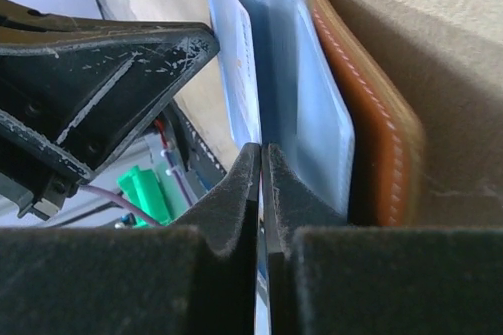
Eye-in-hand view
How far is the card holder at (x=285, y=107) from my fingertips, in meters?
About 0.019m from the card holder at (x=285, y=107).
